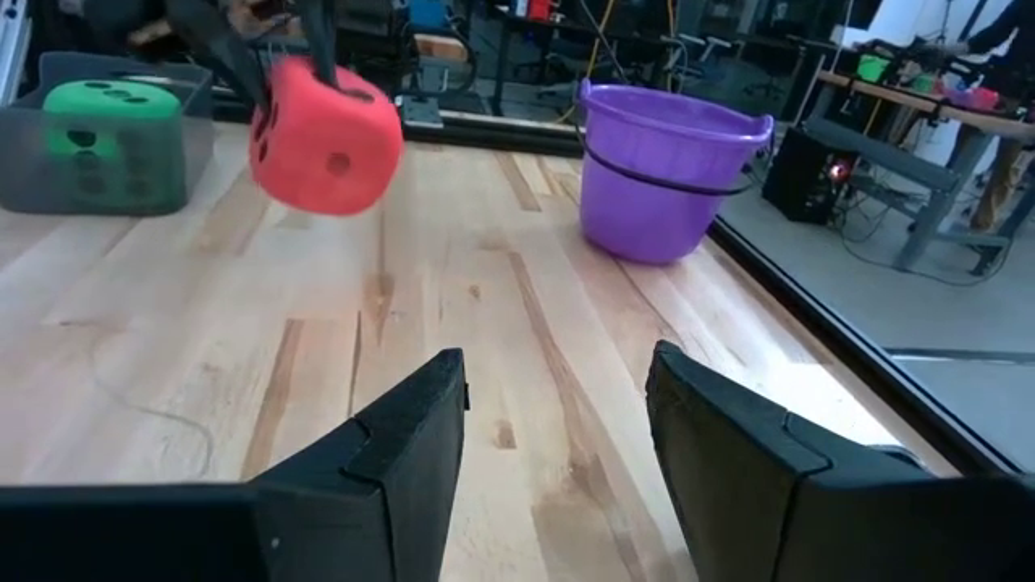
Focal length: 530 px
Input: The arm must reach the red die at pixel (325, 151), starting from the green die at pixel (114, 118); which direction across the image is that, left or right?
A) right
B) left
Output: A
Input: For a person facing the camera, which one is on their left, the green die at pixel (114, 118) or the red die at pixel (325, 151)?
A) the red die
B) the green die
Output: A
